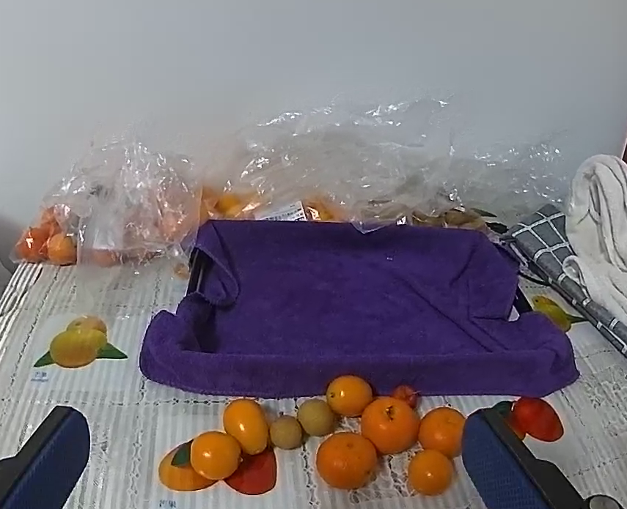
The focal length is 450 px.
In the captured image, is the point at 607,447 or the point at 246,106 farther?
the point at 246,106

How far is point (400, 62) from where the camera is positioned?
1.785 feet

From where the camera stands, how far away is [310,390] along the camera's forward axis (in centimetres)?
34.1

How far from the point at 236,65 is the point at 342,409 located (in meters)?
0.415

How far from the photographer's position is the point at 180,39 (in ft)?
1.595

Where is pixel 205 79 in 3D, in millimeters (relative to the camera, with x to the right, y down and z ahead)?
(-129, -218, 517)

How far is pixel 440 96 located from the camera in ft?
1.891

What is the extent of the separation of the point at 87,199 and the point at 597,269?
579 mm

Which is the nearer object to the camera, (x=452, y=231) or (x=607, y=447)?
(x=607, y=447)

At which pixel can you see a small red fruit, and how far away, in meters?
(405, 396), 0.331 meters

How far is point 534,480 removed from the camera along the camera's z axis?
0.075 metres

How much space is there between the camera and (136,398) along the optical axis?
328 millimetres

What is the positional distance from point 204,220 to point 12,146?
1.030 feet

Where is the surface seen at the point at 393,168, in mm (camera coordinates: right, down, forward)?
(98, -106, 540)

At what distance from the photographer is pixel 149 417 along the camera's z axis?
0.314 meters

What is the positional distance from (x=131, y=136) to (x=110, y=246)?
17.0 centimetres

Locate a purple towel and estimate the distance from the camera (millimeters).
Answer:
(356, 310), 434 millimeters

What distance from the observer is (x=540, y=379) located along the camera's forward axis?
1.161 feet

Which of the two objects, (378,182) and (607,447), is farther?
(378,182)
